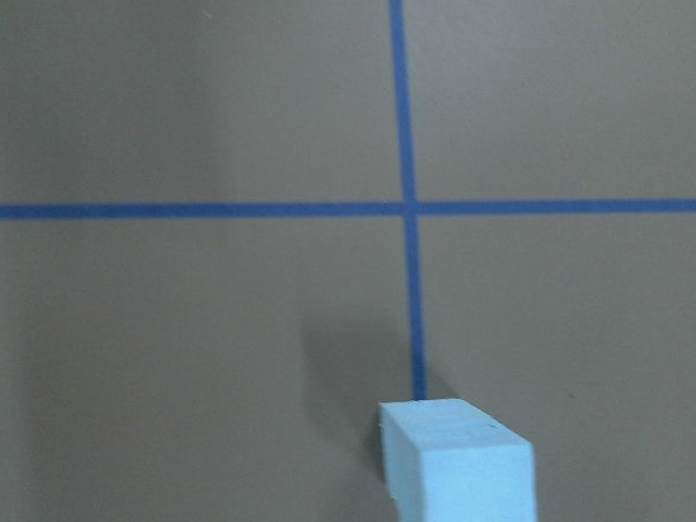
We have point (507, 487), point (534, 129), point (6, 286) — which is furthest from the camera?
point (534, 129)

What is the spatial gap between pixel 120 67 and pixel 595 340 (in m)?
0.350

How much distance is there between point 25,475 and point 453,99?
0.353 meters

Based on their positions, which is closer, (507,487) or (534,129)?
(507,487)

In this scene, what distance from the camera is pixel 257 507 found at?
340mm

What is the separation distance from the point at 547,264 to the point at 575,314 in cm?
3.9

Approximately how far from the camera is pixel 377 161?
34.8 centimetres

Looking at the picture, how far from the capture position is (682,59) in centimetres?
36.8

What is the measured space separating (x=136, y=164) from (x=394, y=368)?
0.671 ft

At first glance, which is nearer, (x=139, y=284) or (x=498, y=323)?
(x=139, y=284)

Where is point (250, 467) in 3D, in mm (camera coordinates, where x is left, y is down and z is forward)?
(61, 130, 341)

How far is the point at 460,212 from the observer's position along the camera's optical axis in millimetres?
354

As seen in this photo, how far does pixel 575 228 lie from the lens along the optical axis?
1.189ft

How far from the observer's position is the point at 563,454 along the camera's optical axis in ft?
1.187

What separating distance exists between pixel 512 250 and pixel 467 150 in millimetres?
72

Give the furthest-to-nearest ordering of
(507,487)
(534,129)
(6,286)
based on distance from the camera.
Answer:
(534,129) > (6,286) > (507,487)

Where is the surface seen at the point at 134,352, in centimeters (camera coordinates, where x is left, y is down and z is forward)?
(13.0, 5.6, 33.3)

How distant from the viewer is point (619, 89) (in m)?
0.364

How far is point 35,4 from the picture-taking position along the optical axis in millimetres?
327

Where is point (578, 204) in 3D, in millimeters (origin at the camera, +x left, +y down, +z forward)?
(-153, -37, 362)

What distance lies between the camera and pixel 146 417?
33.4 cm

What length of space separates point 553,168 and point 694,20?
0.470 ft

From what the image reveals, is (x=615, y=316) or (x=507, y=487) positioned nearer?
(x=507, y=487)
